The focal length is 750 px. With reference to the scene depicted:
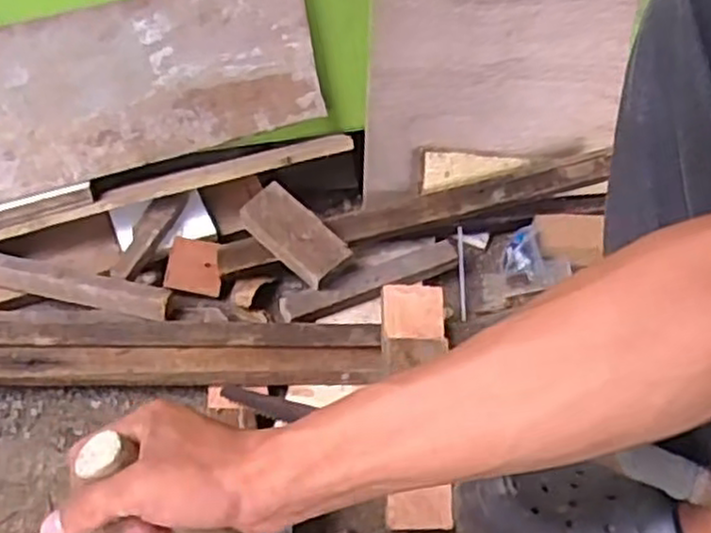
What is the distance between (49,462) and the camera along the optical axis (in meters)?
0.695

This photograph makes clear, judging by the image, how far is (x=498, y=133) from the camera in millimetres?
891

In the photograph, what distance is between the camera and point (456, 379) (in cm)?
35.0

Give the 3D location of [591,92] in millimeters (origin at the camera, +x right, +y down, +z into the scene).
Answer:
(288, -212, 910)

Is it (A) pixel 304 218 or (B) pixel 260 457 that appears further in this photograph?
(A) pixel 304 218

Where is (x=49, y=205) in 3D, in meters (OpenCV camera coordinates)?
(-0.317, -0.063, 0.773)

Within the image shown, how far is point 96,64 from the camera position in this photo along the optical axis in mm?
784

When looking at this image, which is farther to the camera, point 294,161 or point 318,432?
point 294,161

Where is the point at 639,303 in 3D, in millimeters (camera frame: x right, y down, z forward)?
(123, 16, 322)

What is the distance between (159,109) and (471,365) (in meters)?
0.574

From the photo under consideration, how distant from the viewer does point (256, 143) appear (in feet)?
2.808

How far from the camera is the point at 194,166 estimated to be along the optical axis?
836 mm

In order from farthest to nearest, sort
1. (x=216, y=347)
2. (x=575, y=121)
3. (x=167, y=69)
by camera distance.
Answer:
(x=575, y=121)
(x=167, y=69)
(x=216, y=347)

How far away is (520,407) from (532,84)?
0.628 metres

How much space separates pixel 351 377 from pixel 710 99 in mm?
447

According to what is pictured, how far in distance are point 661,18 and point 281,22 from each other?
0.495 meters

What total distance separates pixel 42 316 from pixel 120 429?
39.9 cm

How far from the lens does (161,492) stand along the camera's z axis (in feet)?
1.172

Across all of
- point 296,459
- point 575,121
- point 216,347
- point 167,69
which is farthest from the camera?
point 575,121

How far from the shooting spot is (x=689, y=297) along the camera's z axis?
315mm

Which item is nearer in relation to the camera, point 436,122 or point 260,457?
point 260,457

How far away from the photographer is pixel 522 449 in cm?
34.5

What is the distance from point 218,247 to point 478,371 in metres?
0.512
